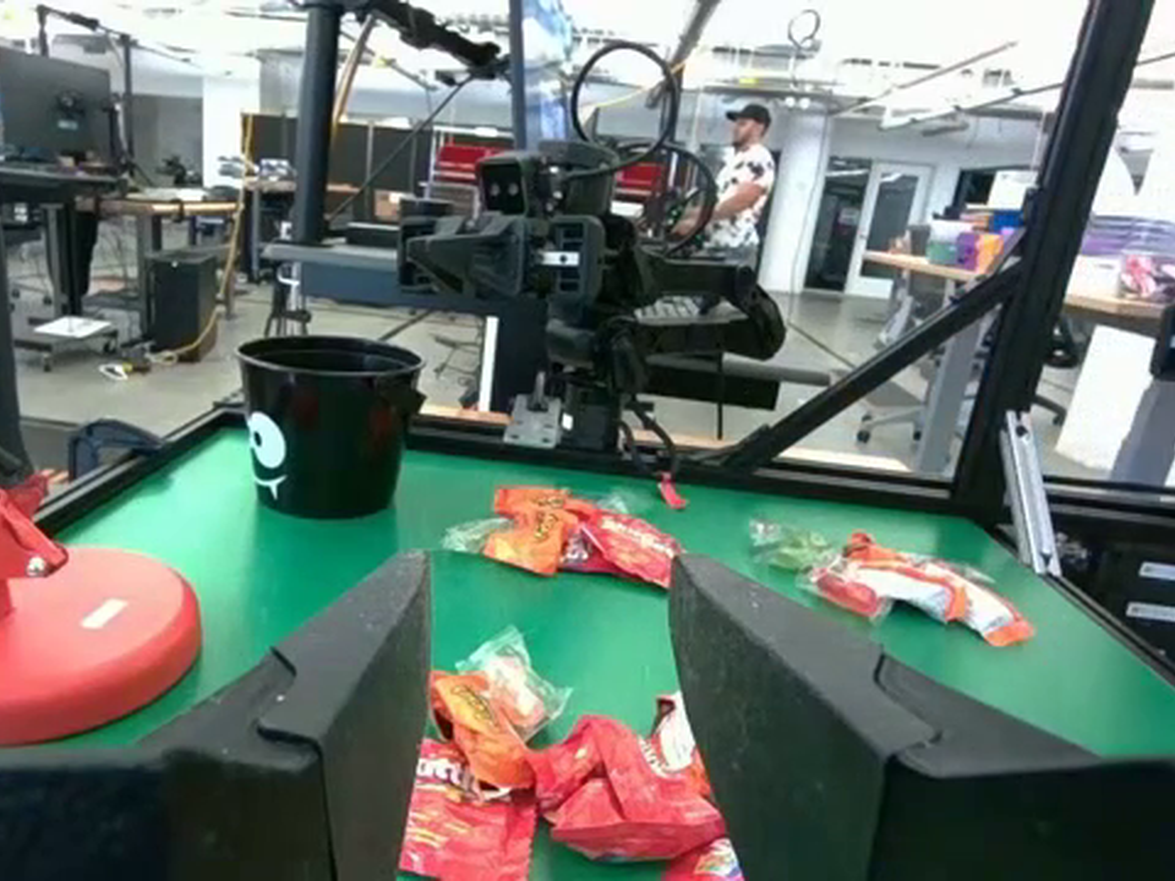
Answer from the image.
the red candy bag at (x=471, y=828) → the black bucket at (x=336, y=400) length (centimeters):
32.6
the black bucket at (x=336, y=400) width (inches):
4.5
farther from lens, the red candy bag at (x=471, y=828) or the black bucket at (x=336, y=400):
black bucket
